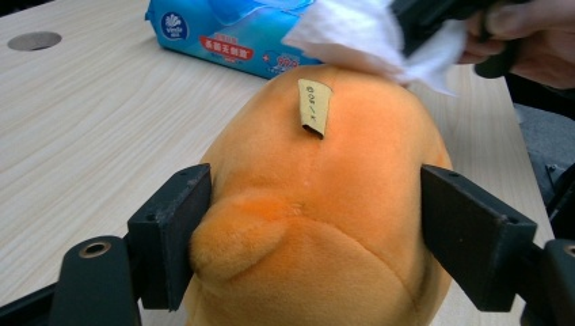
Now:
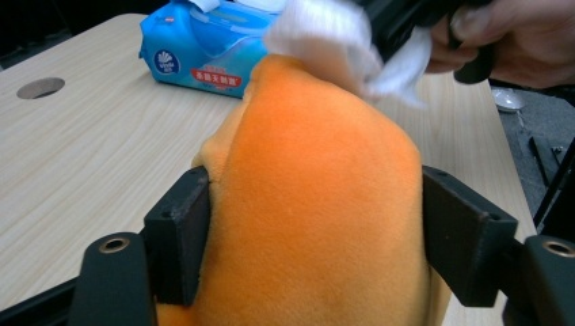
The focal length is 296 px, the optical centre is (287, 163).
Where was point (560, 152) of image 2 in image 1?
[554, 171]
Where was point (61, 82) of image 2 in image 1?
[58, 37]
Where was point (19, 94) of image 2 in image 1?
[10, 44]
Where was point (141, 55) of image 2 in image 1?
[147, 16]
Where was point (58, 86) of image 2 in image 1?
[54, 41]
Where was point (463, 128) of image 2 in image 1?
[479, 126]
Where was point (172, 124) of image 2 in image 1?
[175, 92]
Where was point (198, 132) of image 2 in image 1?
[202, 103]
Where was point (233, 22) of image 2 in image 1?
out of view
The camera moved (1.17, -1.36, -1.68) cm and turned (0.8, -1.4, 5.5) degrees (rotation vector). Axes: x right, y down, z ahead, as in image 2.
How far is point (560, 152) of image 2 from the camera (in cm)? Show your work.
Same point in image 1: (554, 171)
Lens distortion: small
With the camera's turn undone = (554, 171) rotated by (-0.8, 1.4, -5.5) degrees = (567, 149)
Parallax in x = 567 - 560 = 7 px, too small to triangulate
Estimated depth ≈ 117.8 cm
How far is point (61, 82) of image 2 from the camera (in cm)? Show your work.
Same point in image 1: (58, 37)
Lens distortion: small
With the camera's turn undone = (58, 37) rotated by (-0.8, 1.4, -5.5) degrees = (60, 66)
Parallax in y = 66 - 82 = -16 px
Pixels from centre = 66 - 163 = -97 px
Depth = (focal length × move down - pixels from centre × move ahead) / parallax = (296 × (-1.36) - (-97) × (-1.68)) / (-16) = (-402.56 - 162.96) / (-16) = -565.52 / (-16) = 35.3 cm
